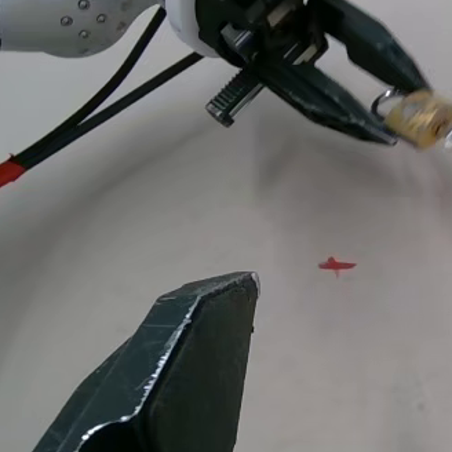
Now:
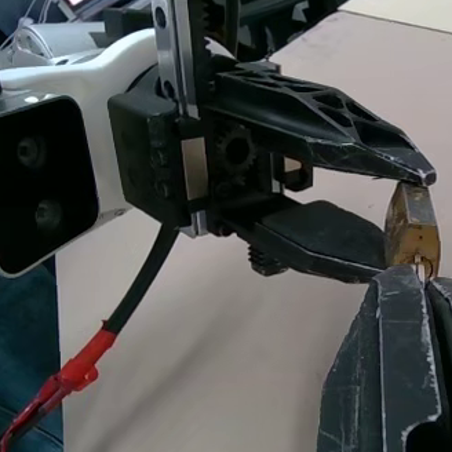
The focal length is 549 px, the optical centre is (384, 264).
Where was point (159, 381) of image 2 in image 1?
[21, 225]
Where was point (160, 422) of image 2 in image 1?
[23, 259]
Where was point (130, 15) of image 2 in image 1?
out of view
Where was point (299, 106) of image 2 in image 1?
moved
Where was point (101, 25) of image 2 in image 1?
out of view
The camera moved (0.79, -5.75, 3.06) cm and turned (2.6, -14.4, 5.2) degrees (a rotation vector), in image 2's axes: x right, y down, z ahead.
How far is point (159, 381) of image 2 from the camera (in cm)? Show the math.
Same point in image 1: (21, 225)
Lens distortion: small
Corrected for the turn = (21, 225) rotated by (-2.6, 14.4, -5.2) degrees = (194, 277)
Parallax in y = 277 − 381 = -104 px
Pixels from centre = 277 − 264 = 13 px
Depth = (focal length × move down − pixels from centre × move ahead) ÷ parallax = (549 × (-5.75) − 13 × 3.06) ÷ (-104) = (-3156.75 − 39.78) ÷ (-104) = -3196.53 ÷ (-104) = 30.7 cm
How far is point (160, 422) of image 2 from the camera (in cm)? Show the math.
Same point in image 1: (23, 259)
Lens distortion: small
Corrected for the turn = (23, 259) rotated by (-2.6, 14.4, -5.2) degrees = (197, 306)
Parallax in y = 306 − 422 = -116 px
Pixels from centre = 306 − 264 = 42 px
Depth = (focal length × move down − pixels from centre × move ahead) ÷ parallax = (549 × (-5.75) − 42 × 3.06) ÷ (-116) = (-3156.75 − 128.52) ÷ (-116) = -3285.27 ÷ (-116) = 28.3 cm
